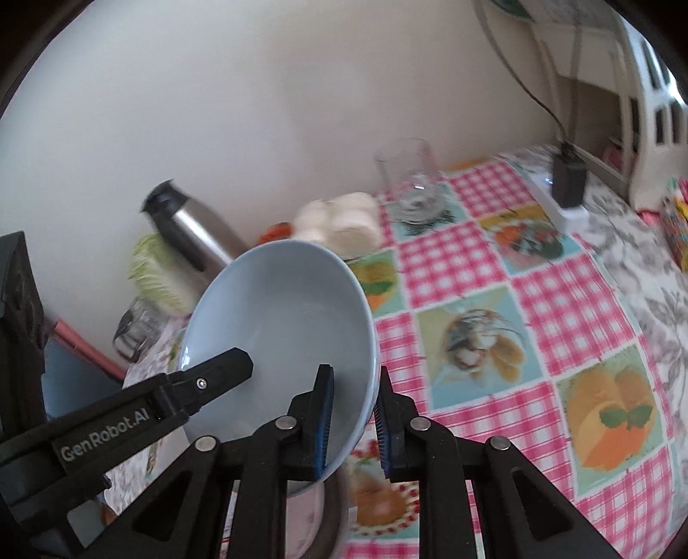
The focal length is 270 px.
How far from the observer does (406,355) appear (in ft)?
0.897

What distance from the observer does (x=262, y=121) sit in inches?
15.79

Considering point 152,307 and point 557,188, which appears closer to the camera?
point 557,188

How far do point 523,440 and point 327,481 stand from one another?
0.554 feet

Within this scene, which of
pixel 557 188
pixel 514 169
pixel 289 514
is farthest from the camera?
pixel 514 169

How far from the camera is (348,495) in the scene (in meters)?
0.159

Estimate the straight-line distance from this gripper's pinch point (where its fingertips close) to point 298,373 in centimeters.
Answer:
2.8

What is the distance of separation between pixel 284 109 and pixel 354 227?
11.54 inches

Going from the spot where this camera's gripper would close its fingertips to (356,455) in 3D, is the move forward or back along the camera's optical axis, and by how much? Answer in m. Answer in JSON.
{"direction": "forward", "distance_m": 0.101}

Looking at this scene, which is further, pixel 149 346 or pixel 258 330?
pixel 149 346

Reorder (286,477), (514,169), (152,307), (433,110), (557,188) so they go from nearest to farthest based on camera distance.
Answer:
(286,477), (557,188), (514,169), (433,110), (152,307)

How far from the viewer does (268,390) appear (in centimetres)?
13.8

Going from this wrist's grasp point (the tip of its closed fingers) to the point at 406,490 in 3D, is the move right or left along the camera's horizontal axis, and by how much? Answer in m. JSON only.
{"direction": "right", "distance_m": 0.050}

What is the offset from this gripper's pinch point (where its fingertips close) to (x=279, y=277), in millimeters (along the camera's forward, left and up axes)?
(8, 38, 50)

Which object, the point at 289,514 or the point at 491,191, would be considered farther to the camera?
the point at 491,191

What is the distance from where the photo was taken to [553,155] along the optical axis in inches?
8.32

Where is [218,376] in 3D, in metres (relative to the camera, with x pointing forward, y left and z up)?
(0.118, 0.066, -0.037)

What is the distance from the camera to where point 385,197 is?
1.555 feet

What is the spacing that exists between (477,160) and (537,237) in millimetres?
248

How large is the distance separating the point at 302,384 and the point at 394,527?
17.5 cm

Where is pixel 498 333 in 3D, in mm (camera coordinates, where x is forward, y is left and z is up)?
(235, -152, -31)

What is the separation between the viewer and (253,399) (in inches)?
5.44

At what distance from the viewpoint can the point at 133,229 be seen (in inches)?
21.48

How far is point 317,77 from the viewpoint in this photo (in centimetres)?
34.2

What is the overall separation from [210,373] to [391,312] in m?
0.233

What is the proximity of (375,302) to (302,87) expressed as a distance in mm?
410

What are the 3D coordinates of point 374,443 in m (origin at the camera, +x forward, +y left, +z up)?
(0.231, -0.025, -0.137)
